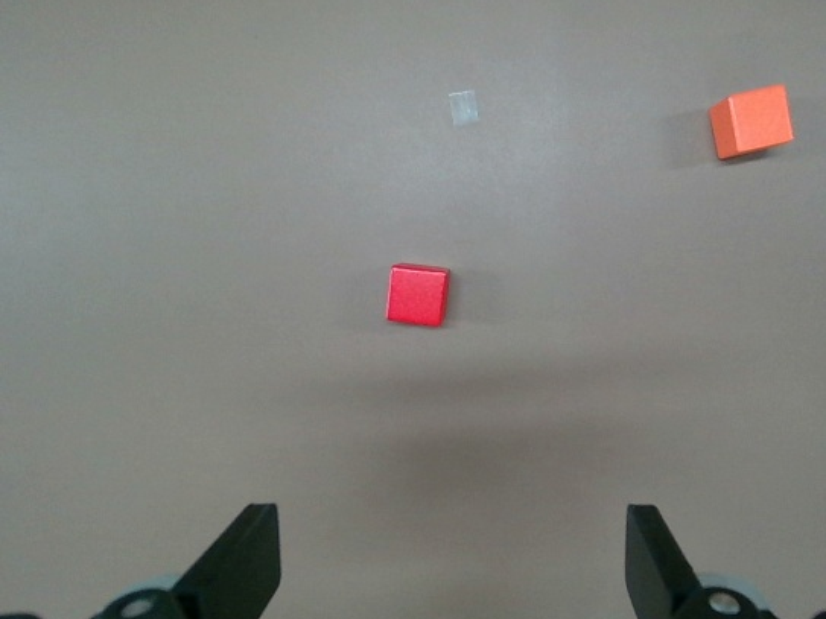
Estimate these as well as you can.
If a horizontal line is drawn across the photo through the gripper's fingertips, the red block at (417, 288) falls above it.
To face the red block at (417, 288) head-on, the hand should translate 6 cm to the left and 4 cm up.
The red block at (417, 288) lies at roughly 52 cm from the camera.
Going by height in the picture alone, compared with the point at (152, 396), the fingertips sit lower.
